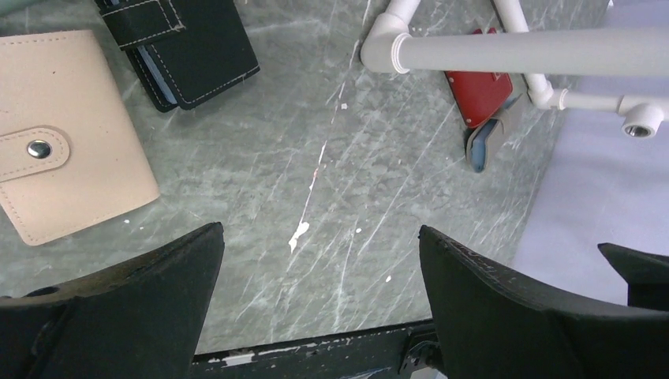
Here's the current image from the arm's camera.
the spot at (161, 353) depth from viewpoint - 97 mm.
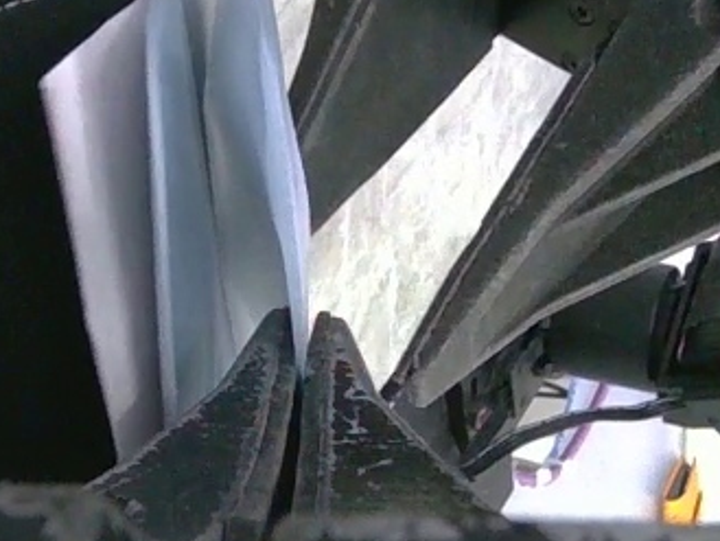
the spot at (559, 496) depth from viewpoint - 570 mm.
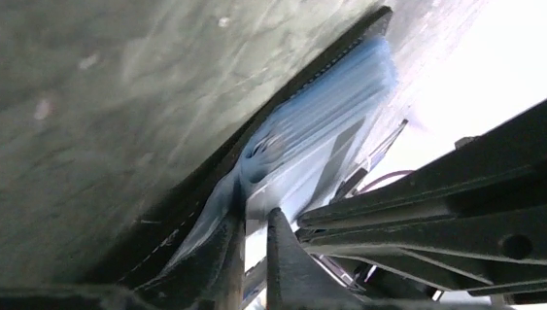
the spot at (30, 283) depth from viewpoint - 82 mm.
